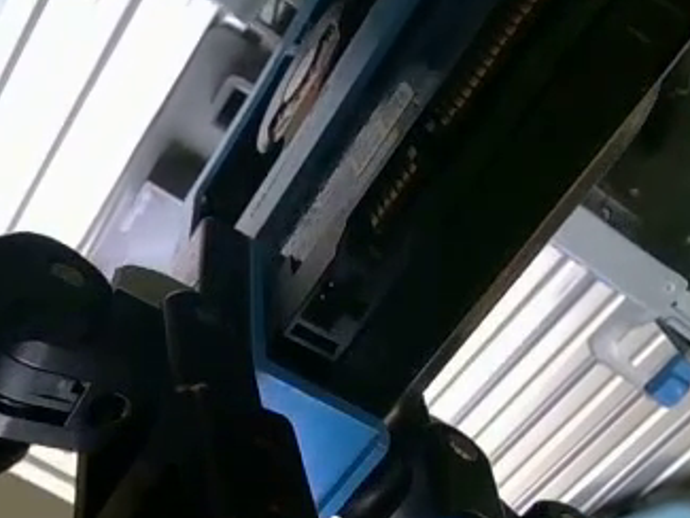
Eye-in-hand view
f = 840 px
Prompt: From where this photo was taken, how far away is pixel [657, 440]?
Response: 55.7cm

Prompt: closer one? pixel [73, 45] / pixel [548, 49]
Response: pixel [548, 49]

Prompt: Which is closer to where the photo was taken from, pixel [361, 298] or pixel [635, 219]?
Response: pixel [361, 298]

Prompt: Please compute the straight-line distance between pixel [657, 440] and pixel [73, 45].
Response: 43.1cm

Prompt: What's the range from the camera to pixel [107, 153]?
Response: 46.4cm

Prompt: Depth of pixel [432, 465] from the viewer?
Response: 11.8cm

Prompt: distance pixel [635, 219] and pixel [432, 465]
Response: 26.1cm

